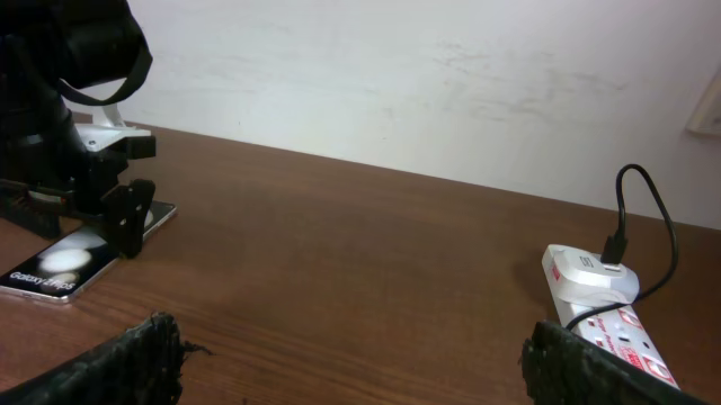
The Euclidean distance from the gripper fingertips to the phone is 14 in.
